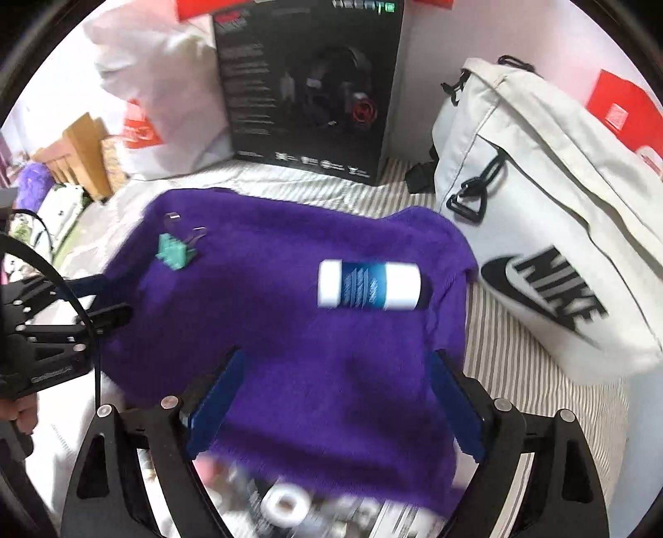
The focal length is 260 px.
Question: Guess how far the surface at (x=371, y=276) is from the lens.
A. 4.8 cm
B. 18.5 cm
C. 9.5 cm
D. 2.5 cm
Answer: B

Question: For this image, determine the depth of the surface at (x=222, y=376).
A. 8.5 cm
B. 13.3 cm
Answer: A

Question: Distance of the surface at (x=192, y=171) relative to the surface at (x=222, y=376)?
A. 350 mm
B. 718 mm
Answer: A

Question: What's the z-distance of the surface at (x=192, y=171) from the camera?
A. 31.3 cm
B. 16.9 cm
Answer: A

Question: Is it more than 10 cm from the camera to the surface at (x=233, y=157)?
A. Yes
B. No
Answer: A

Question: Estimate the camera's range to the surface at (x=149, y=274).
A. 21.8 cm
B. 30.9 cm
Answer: A

